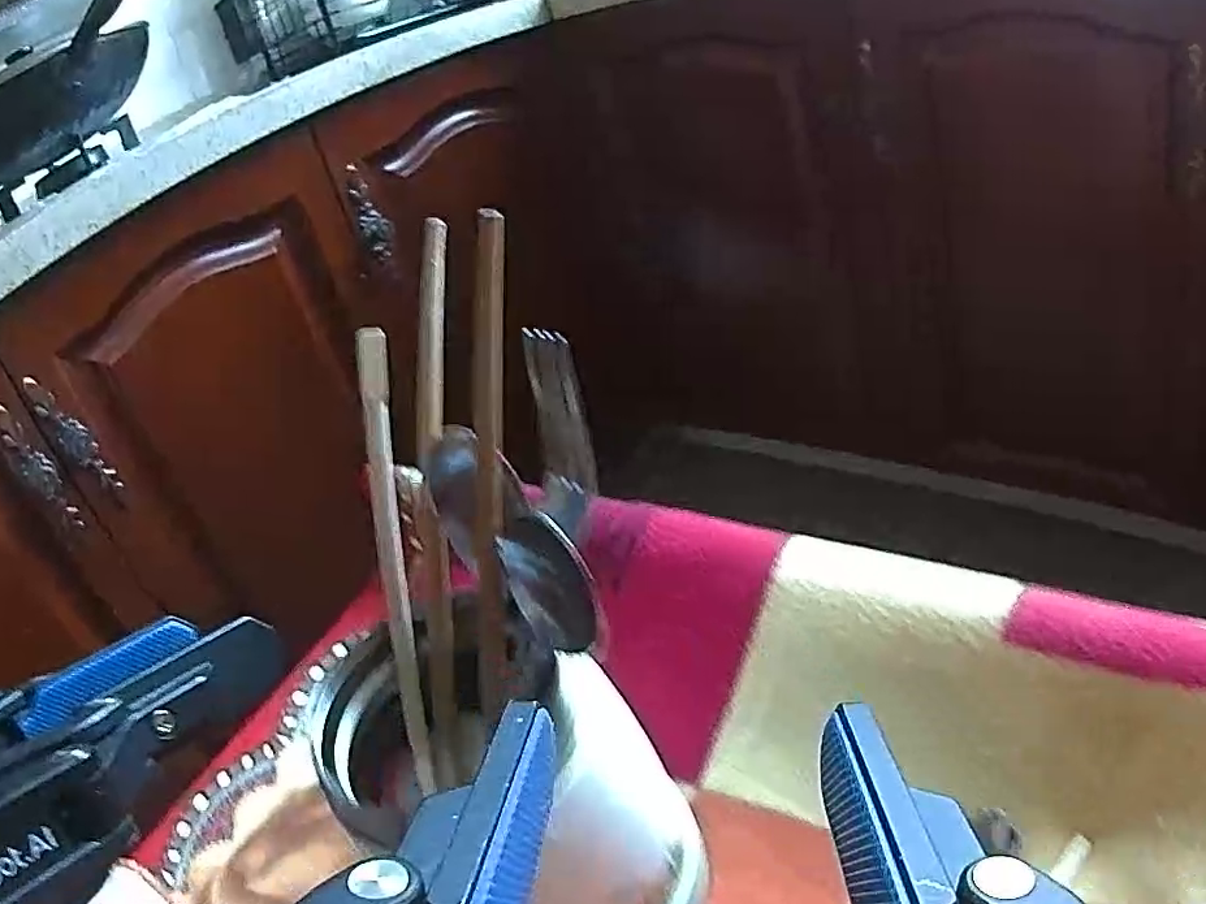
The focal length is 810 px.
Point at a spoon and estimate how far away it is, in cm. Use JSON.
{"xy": [537, 565], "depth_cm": 19.8}
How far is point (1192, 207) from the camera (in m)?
0.654
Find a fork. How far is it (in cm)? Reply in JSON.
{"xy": [560, 409], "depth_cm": 21.3}
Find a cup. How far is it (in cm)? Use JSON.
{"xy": [592, 848], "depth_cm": 21.2}
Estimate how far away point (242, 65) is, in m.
1.042
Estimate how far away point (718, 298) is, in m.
1.093
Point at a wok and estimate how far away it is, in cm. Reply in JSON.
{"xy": [44, 108], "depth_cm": 56.3}
